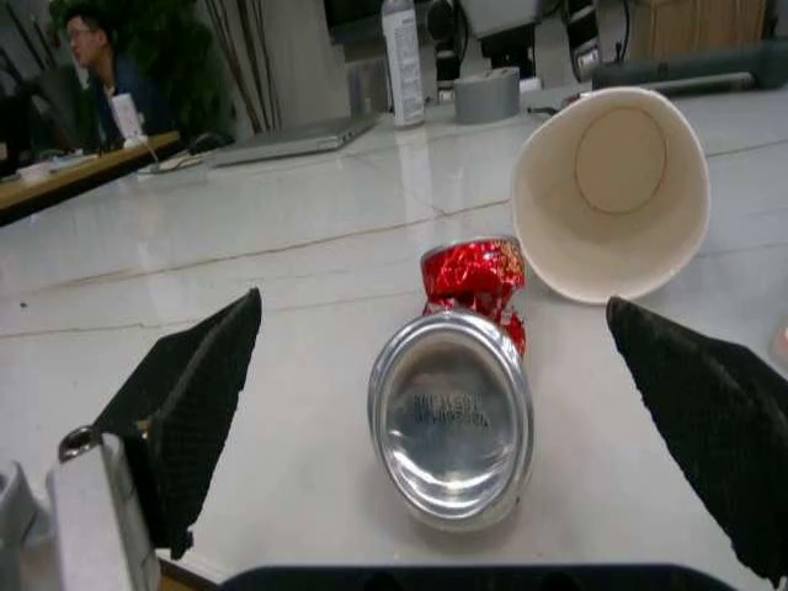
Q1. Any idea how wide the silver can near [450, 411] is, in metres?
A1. 0.054 m

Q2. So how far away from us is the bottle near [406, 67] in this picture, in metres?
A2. 0.656 m

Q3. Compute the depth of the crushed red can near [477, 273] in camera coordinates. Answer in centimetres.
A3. 19.2 cm

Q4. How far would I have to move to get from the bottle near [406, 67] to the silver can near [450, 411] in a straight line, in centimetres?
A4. 60.7 cm

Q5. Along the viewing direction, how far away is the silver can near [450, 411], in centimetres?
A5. 13.7 cm

